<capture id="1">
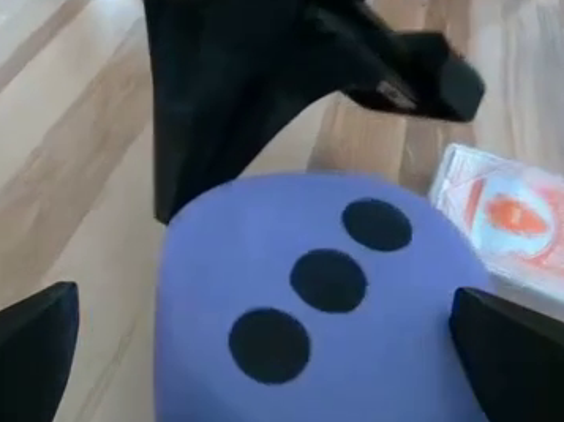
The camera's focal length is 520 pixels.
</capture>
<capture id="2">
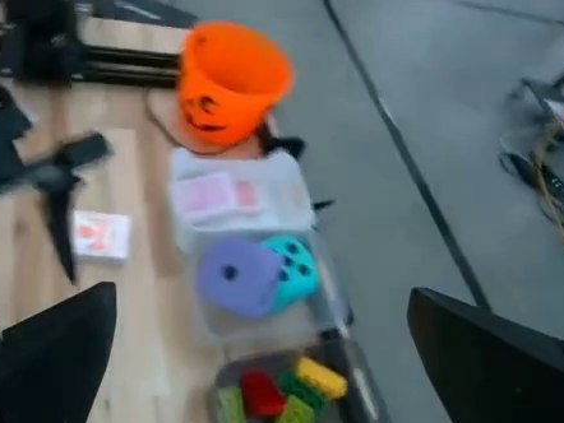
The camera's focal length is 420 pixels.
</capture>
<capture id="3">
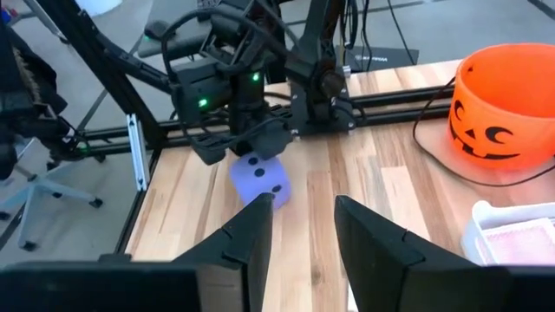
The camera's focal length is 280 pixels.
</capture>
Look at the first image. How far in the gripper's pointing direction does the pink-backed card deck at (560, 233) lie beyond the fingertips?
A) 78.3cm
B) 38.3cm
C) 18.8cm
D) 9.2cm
D)
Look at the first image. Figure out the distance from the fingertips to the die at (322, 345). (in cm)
1.4cm
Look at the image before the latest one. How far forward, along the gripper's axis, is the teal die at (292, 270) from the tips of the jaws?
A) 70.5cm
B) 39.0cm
B)
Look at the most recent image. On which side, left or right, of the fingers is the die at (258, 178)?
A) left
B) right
A)
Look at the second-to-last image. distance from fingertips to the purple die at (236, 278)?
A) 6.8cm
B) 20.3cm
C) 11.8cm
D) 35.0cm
D)
